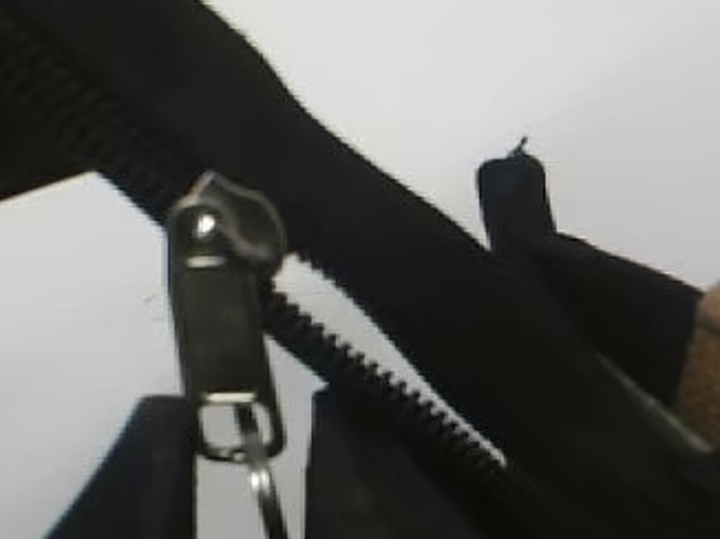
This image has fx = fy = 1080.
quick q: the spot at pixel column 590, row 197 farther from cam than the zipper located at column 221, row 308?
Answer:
Yes.
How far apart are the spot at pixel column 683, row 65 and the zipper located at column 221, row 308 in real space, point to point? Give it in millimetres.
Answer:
310
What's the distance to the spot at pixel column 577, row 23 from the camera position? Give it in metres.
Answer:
0.409
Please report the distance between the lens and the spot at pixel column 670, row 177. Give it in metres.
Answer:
0.360
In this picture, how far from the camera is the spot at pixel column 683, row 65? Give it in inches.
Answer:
15.2
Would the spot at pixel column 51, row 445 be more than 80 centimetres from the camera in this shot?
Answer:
No.
